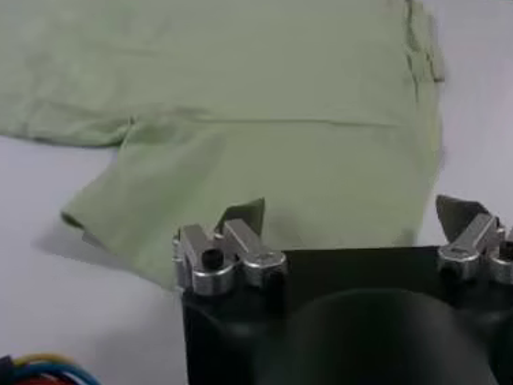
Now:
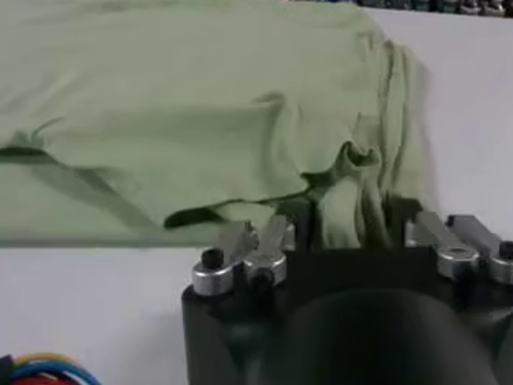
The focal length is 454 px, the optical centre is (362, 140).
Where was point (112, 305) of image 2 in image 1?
[260, 107]
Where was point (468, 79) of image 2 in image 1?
[456, 28]
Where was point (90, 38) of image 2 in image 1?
out of view
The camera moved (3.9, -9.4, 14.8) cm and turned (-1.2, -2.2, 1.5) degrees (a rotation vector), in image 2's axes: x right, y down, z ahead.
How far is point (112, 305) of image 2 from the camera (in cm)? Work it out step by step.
Match in image 1: (260, 107)
Lens distortion: small
Without the rotation = (260, 107) rotated by (1.2, 2.2, -1.5) degrees = (277, 100)
Disparity in y = 100 - 305 = -205 px
Pixels from centre = 100 - 140 = -40 px
Depth = (focal length * move down - pixels from centre * move ahead) / disparity = (454 * (-9.4) - (-40) * 14.8) / (-205) = (-4267.6 - (-592)) / (-205) = -3675.6 / (-205) = 17.9 cm
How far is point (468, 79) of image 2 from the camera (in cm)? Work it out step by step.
Match in image 1: (456, 28)
Lens distortion: small
Without the rotation = (456, 28) rotated by (1.2, 2.2, -1.5) degrees = (472, 14)
Disparity in y = 14 - 79 = -65 px
Pixels from centre = 14 - 140 = -126 px
Depth = (focal length * move down - pixels from centre * move ahead) / disparity = (454 * (-9.4) - (-126) * 14.8) / (-65) = (-4267.6 - (-1864.8)) / (-65) = -2402.8 / (-65) = 37.0 cm
